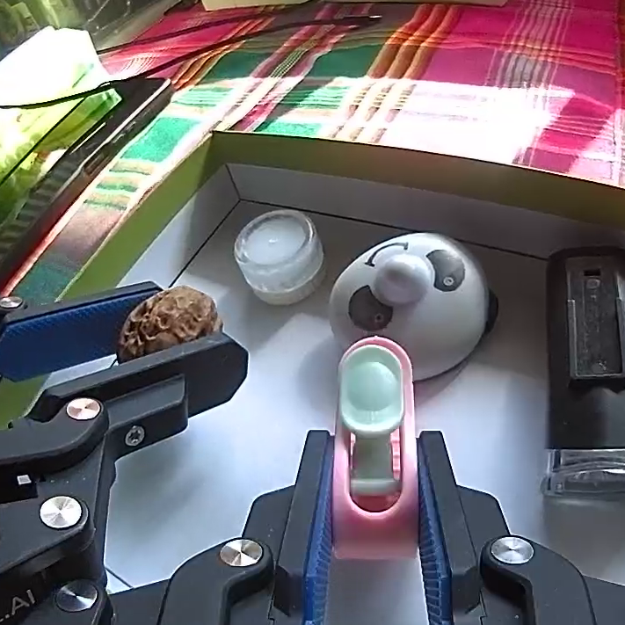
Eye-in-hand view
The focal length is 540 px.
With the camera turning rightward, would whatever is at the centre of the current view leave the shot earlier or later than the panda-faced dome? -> earlier
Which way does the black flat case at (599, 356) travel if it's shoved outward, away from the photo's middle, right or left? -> right
